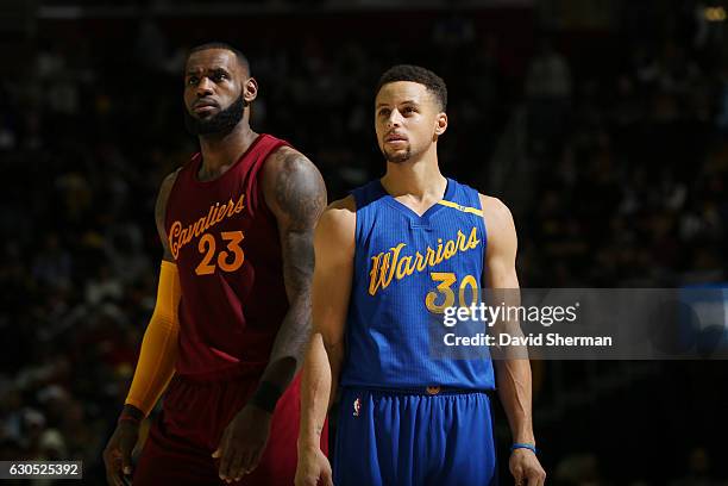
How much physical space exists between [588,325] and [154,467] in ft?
10.5

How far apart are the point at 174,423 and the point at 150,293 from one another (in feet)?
45.7

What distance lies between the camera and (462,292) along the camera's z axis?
1013 cm

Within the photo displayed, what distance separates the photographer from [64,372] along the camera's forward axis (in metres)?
22.7

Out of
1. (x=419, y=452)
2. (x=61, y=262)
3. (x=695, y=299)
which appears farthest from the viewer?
(x=61, y=262)

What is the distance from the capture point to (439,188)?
34.2ft

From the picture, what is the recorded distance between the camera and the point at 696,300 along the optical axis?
56.7ft

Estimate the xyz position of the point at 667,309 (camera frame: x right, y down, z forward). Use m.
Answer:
(1.83, 0.40, 16.28)

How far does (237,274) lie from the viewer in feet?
34.5

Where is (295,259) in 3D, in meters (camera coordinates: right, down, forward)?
(-0.26, 0.06, 10.27)

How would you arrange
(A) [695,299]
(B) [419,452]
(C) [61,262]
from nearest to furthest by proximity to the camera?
(B) [419,452] < (A) [695,299] < (C) [61,262]

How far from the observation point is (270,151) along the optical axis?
1075 cm

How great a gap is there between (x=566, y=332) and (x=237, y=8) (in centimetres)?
2774

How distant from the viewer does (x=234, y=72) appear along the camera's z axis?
1080 cm

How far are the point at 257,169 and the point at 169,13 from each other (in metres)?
29.2

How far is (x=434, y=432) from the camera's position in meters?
9.88

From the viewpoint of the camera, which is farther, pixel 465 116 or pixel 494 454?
pixel 465 116

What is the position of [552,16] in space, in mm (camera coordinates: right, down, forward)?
(2751, -3307, 39531)

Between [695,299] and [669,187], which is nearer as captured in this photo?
[695,299]

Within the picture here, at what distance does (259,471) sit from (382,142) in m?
1.31

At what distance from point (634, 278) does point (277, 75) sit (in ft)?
40.5

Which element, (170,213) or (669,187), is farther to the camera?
(669,187)

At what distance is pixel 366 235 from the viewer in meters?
10.1
